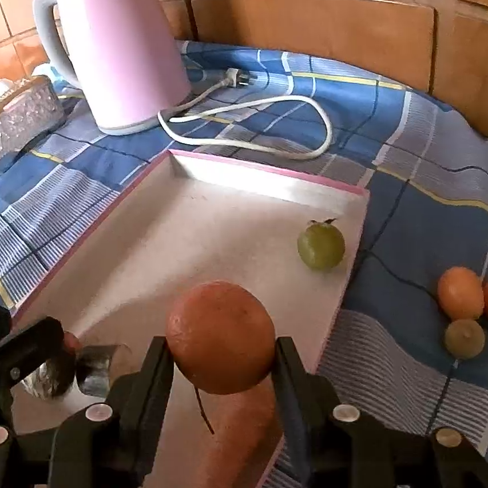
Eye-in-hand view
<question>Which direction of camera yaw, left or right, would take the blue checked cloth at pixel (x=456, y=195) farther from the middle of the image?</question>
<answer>left</answer>
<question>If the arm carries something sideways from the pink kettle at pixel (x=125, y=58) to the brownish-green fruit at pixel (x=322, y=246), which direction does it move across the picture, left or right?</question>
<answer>right</answer>
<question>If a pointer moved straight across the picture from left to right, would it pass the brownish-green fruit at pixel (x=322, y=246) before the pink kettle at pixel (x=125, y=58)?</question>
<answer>no</answer>
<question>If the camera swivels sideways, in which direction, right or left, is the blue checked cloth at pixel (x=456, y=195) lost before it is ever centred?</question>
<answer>left</answer>
